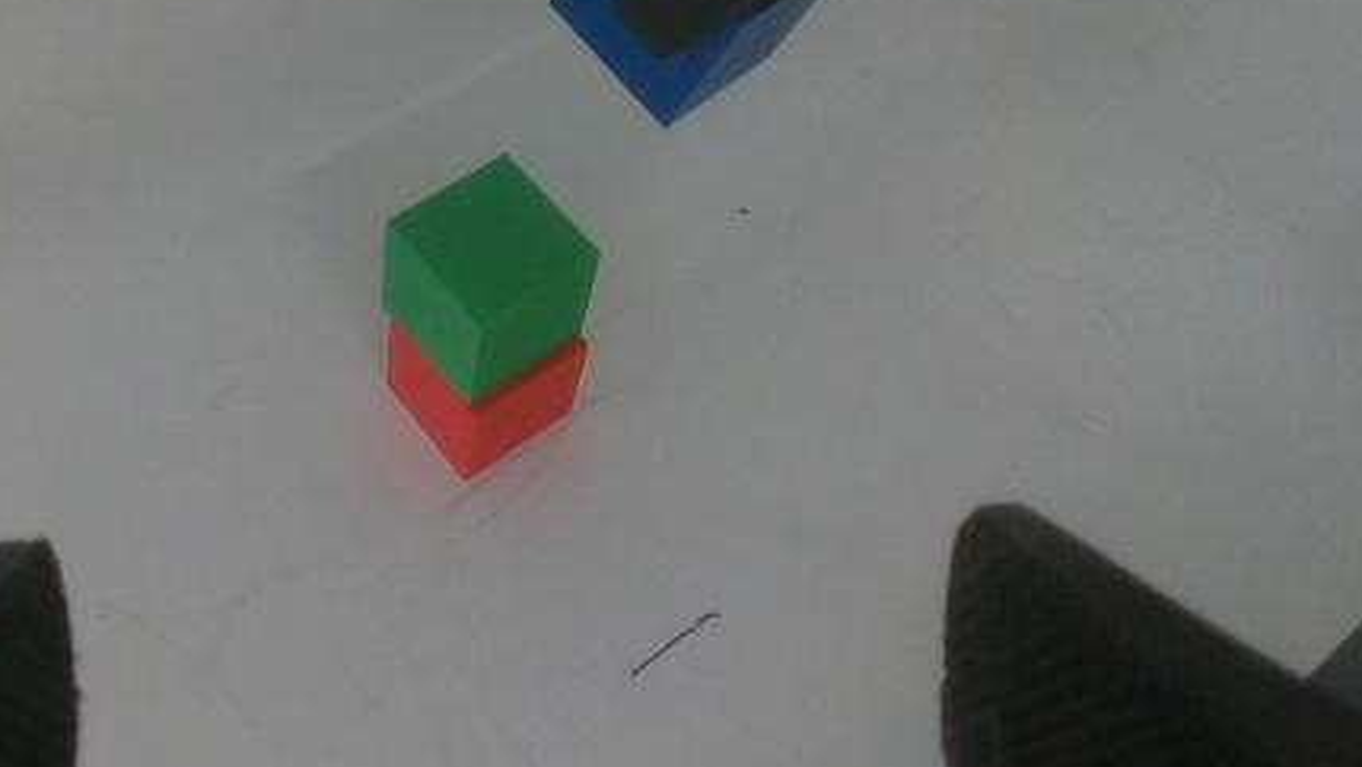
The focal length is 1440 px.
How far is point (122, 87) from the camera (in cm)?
62.9
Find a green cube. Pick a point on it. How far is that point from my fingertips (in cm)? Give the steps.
Where the fingertips would meet: pixel (531, 623), depth ≈ 11.9 cm
Green cube: pixel (488, 253), depth ≈ 45.2 cm
Ahead = object depth − fingertip depth = 45.2 − 11.9 = 33.3 cm
Right of the fingertips ≈ -0.3 cm
Down from the fingertips ≈ -3.6 cm
Total distance = √(ahead² + right² + down²) = √(33.3² + (-0.3)² + (-3.6)²) = 33.5 cm
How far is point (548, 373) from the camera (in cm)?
49.8
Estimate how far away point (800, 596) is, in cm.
50.8
